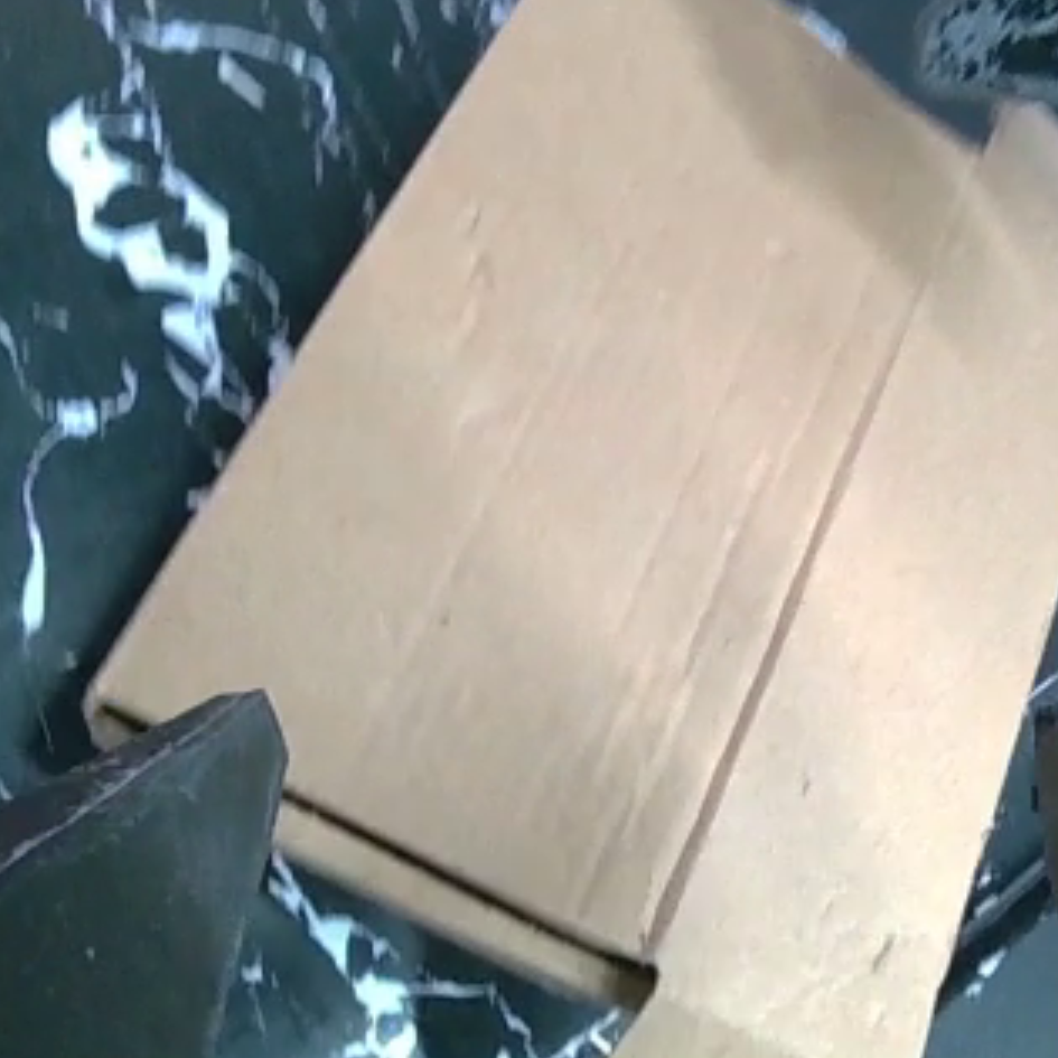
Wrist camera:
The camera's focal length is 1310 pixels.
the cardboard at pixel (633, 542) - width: 13.9 centimetres
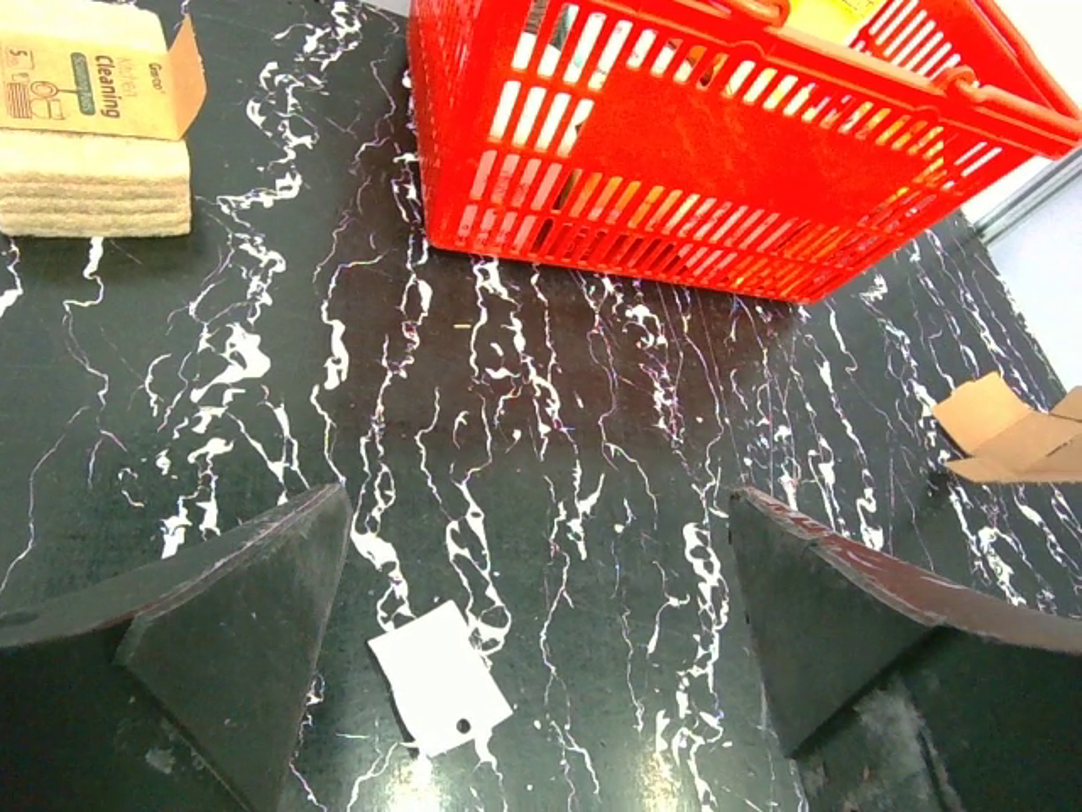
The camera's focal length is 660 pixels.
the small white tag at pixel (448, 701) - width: 4.9 centimetres
